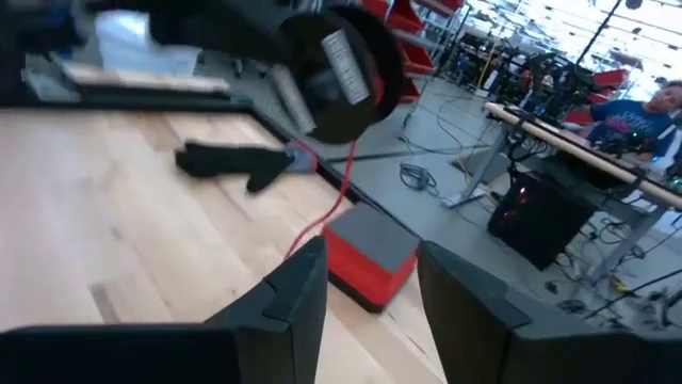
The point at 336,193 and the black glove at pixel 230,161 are 17 centimeters apart.
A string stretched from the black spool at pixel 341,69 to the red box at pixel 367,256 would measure 24 centimeters.
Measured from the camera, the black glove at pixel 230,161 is 50 centimeters away.
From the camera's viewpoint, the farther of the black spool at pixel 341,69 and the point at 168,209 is the point at 168,209.
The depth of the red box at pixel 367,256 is 36 centimeters.
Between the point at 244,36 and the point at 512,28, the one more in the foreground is the point at 244,36.
